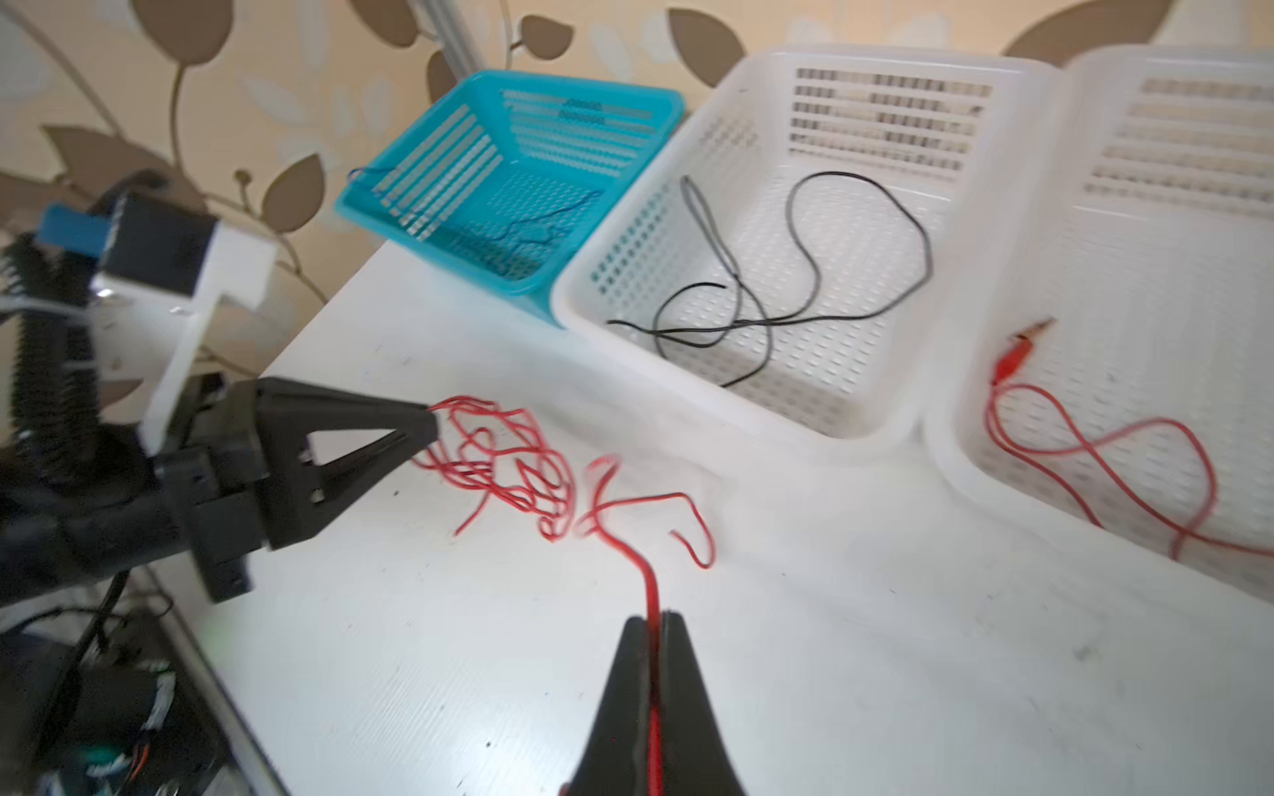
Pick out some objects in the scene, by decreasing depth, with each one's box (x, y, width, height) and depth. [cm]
1. turquoise plastic basket: [336, 71, 347, 249]; 62.5 cm
2. white plastic basket: [553, 46, 507, 412]; 38.7 cm
3. red alligator clip: [991, 317, 63, 69]; 32.1 cm

